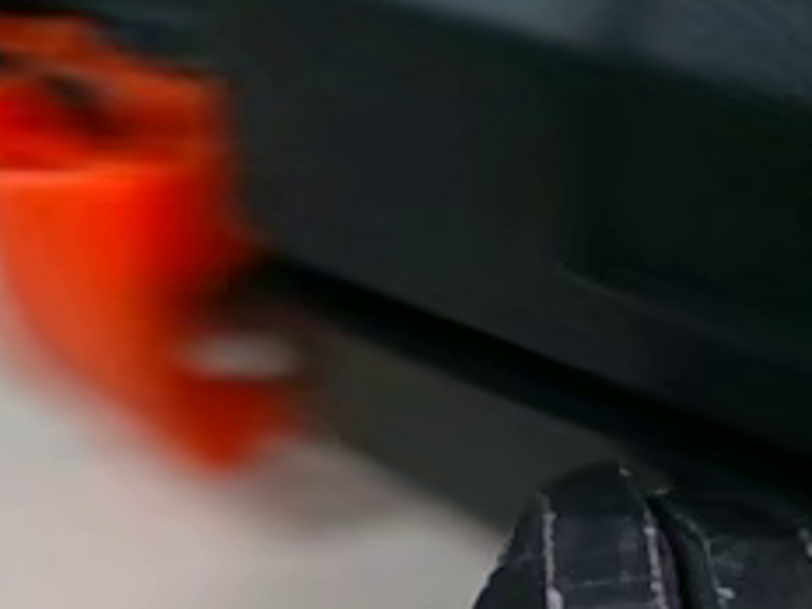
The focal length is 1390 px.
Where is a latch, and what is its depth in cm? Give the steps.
Position in the image: (89, 225)
Edges: (4, 15), (238, 469)
Apparent span = √((238 - 4)² + (469 - 15)²) = 511 px
Real span ≈ 4.6 cm
Distance = focal length · real span / apparent span = 1390 · 4.6 / 511 = 12.5 cm
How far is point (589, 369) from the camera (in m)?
0.102
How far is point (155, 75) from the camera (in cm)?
11.4
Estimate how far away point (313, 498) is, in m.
0.131
